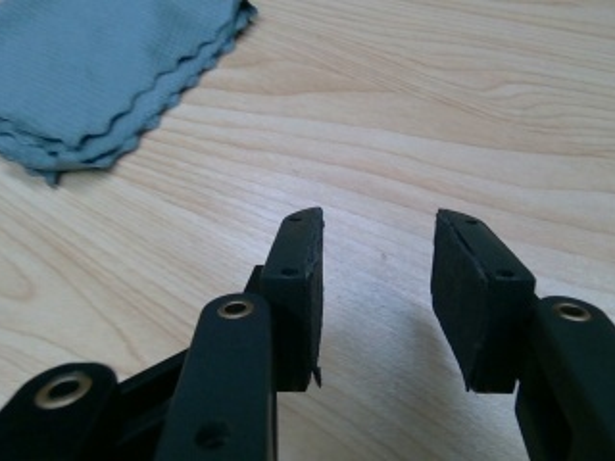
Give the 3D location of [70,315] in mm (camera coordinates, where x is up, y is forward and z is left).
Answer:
(-25, 131, 70)

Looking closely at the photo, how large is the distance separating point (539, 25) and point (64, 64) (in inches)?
8.72

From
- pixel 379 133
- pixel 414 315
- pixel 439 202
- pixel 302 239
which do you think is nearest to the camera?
pixel 302 239

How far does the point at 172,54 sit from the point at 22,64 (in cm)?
7.4

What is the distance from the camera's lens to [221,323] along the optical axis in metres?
0.07

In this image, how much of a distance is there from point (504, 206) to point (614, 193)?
37 millimetres

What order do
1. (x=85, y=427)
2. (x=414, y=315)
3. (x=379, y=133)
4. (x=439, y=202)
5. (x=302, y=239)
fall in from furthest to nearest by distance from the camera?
(x=379, y=133) > (x=439, y=202) > (x=414, y=315) > (x=302, y=239) > (x=85, y=427)

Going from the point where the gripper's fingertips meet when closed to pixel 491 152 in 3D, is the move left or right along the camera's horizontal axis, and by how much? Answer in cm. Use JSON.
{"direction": "right", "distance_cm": 4.7}

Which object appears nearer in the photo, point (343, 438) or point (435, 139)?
point (343, 438)

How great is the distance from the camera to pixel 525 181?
13.6cm

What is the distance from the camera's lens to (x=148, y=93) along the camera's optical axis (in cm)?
18.3

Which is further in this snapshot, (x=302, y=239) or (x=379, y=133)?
(x=379, y=133)

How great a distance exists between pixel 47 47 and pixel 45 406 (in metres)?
0.21

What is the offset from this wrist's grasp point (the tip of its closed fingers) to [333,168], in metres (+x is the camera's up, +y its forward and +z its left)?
(0.029, 0.039, 0.010)

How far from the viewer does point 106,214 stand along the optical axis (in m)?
0.15

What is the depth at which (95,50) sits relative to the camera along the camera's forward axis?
0.21 metres

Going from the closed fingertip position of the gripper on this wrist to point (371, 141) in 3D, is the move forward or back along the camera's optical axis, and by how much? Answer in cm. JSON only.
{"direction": "forward", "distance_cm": 4.3}

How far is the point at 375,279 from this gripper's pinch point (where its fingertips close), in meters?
0.01

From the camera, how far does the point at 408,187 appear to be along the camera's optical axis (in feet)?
0.46

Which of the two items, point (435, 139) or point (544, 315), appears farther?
point (435, 139)

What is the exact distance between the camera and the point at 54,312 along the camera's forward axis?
0.13 m

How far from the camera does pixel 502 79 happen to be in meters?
0.17

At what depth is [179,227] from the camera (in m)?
0.14

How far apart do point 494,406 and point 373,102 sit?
0.12 m

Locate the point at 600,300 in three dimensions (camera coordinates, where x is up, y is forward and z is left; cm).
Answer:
(-2.0, 11.0, -8.3)

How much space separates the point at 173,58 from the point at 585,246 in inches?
7.12

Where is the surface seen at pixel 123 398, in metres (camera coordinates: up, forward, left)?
(-0.025, 0.064, 0.027)
